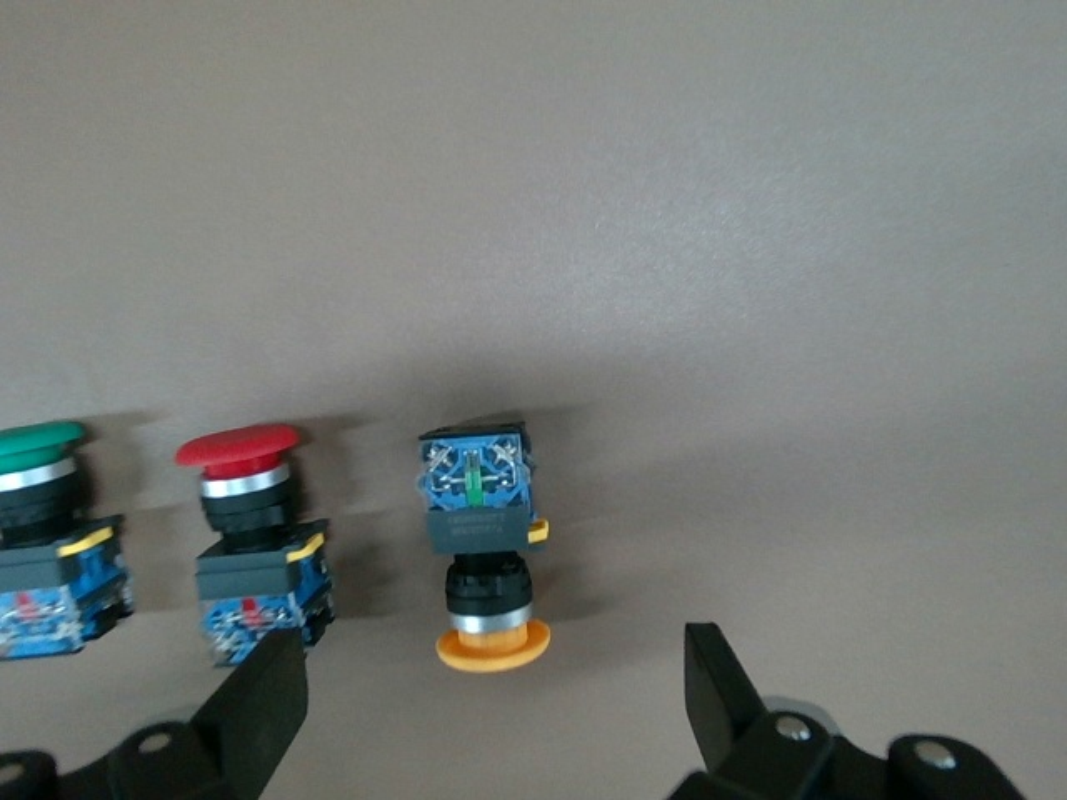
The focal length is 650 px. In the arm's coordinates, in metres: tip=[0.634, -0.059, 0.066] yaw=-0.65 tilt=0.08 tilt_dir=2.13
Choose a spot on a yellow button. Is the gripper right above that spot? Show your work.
Yellow button: at (480, 540)
Spot straight below the gripper: (516, 565)
Offset right in the image ≈ -0.012 m
Offset up in the image ≈ 0.010 m
Image right, in the arm's axes = (cos(yaw), sin(yaw)) = (cos(-0.65), sin(-0.65)) = (0.796, -0.605)
Image up, in the arm's axes = (-sin(yaw), cos(yaw)) = (0.605, 0.796)
Move = offset right · image right + offset up · image up = -0.012 · (0.796, -0.605) + 0.010 · (0.605, 0.796) = (-0.004, 0.015) m
Target = tip + move = (0.634, -0.059) + (-0.004, 0.015) = (0.630, -0.044) m
Distance to move = √((-0.004)² + 0.015²) = 0.016 m
Lined up (within 0.02 m)? 0.016 < 0.02, so yes
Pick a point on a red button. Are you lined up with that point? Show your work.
Red button: at (252, 540)
Spot straight below the gripper: (516, 565)
Offset right in the image ≈ -0.092 m
Offset up in the image ≈ 0.008 m
Image right, in the arm's axes = (cos(yaw), sin(yaw)) = (cos(-0.65), sin(-0.65)) = (0.796, -0.605)
Image up, in the arm's axes = (-sin(yaw), cos(yaw)) = (0.605, 0.796)
Move = offset right · image right + offset up · image up = -0.092 · (0.796, -0.605) + 0.008 · (0.605, 0.796) = (-0.068, 0.062) m
Target = tip + move = (0.634, -0.059) + (-0.068, 0.062) = (0.566, 0.003) m
Distance to move = √((-0.068)² + 0.062²) = 0.092 m
Lined up (within 0.02 m)? 0.092 ≥ 0.02, so no
